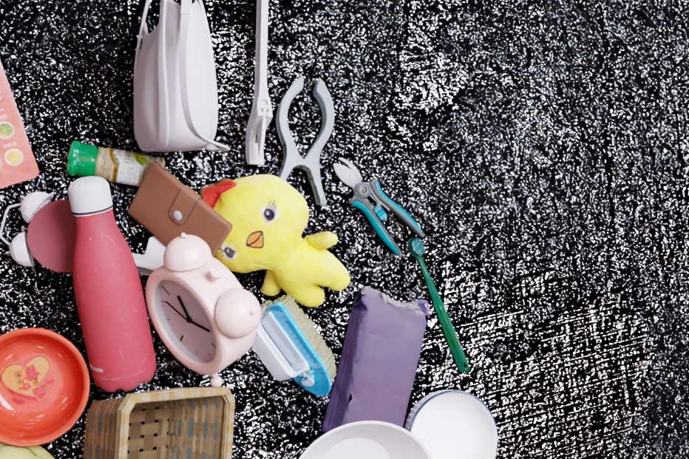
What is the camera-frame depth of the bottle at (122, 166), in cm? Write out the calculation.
Edges: (69, 148), (164, 167)
Actual span across the line of sight ≈ 11.5 cm
Span in the image = sqrt((164 - 69)^2 + (167 - 148)^2) = 97 px
Focal length ≈ 680 px
Distance from the camera = focal length * actual span / span in the image = 680 * 11.5 / 97 = 80.6 cm
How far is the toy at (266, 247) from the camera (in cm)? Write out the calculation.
Edges: (219, 181), (323, 302)
Actual span across the line of sight ≈ 19.1 cm
Span in the image = sqrt((323 - 219)^2 + (302 - 181)^2) = 160 px
Distance from the camera = focal length * actual span / span in the image = 680 * 19.1 / 160 = 81.2 cm
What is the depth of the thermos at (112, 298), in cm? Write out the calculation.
Edges: (85, 177), (128, 390)
Actual span across the line of sight ≈ 24.1 cm
Span in the image = sqrt((128 - 85)^2 + (390 - 177)^2) = 217 px
Distance from the camera = focal length * actual span / span in the image = 680 * 24.1 / 217 = 75.5 cm
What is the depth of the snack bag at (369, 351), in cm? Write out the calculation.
Edges: (363, 287), (326, 432)
Actual span across the line of sight ≈ 18.7 cm
Span in the image = sqrt((363 - 326)^2 + (432 - 287)^2) = 150 px
Distance from the camera = focal length * actual span / span in the image = 680 * 18.7 / 150 = 84.8 cm
